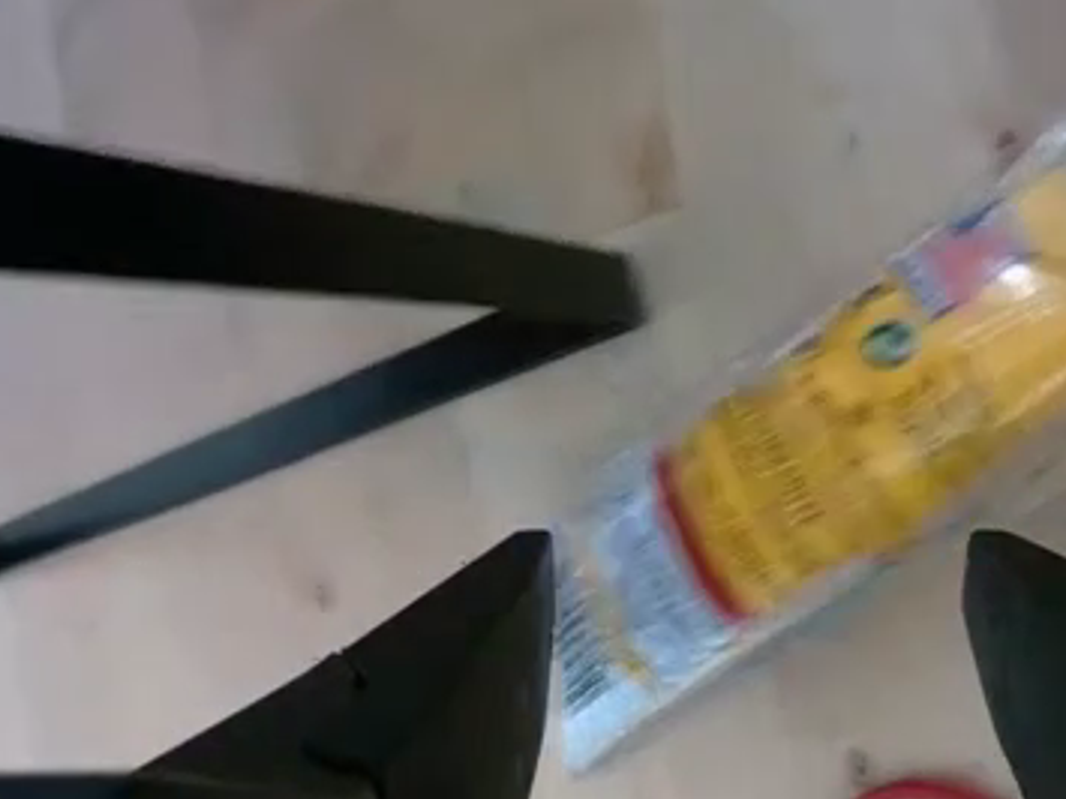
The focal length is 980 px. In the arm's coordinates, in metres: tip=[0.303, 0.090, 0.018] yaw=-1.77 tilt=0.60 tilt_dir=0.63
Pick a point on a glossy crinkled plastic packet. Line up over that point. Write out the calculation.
Glossy crinkled plastic packet: at (899, 431)
Spot straight below the gripper: (768, 559)
Gap right in the image ≈ 0.015 m
Gap up in the image ≈ 0.014 m
Image right, in the arm's axes = (cos(yaw), sin(yaw)) = (cos(-1.77), sin(-1.77)) = (-0.198, -0.980)
Image up, in the arm's axes = (-sin(yaw), cos(yaw)) = (0.980, -0.198)
Move = gap right × image right + gap up × image up = 0.015 × (-0.198, -0.980) + 0.014 × (0.980, -0.198) = (0.011, -0.017) m
New position = tip + move = (0.303, 0.090) + (0.011, -0.017) = (0.314, 0.073) m
Distance to move = √(0.011² + (-0.017)²) = 0.02025 m
Already lined up (within 0.02 m)? 0.02025 ≥ 0.02, so no
